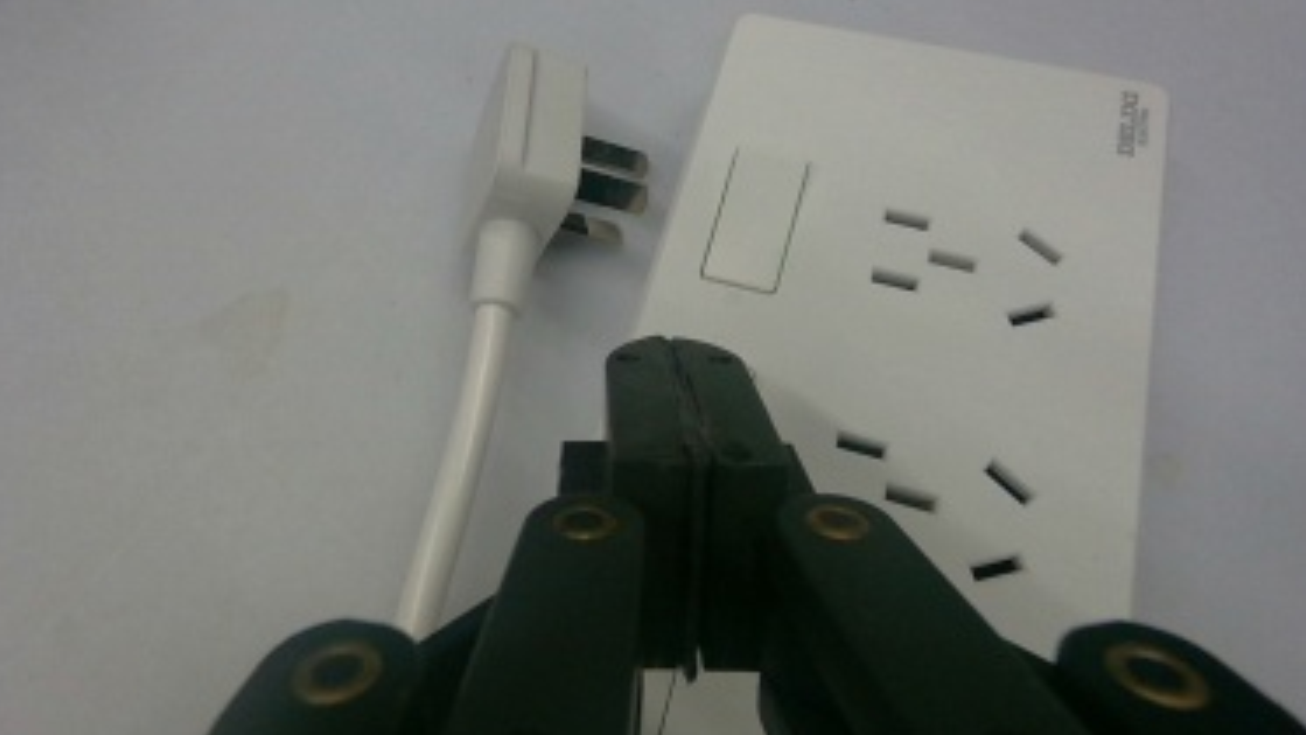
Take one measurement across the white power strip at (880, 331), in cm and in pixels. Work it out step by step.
Real span ≈ 8.4 cm
Opposite edges: (648, 291), (1145, 377)
Apparent span = sqrt((1145 - 648)^2 + (377 - 291)^2) = 504 px
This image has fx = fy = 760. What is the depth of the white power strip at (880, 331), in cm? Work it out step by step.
Distance from the camera = focal length * real span / apparent span = 760 * 8.4 / 504 = 12.7 cm
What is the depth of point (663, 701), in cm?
10.4
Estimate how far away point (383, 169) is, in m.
0.184
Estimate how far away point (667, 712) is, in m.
0.107
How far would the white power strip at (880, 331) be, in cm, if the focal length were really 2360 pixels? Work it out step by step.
Distance from the camera = focal length * real span / apparent span = 2360 * 8.4 / 504 = 39.3 cm
